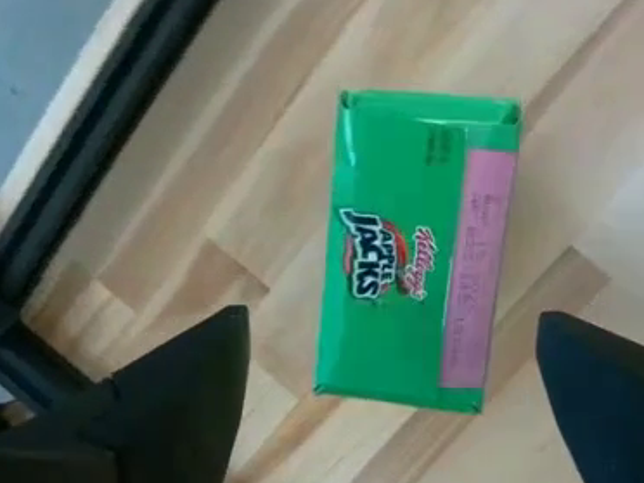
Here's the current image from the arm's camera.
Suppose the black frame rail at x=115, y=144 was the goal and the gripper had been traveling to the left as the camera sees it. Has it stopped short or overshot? stopped short
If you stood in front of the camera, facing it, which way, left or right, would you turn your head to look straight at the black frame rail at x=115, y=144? right
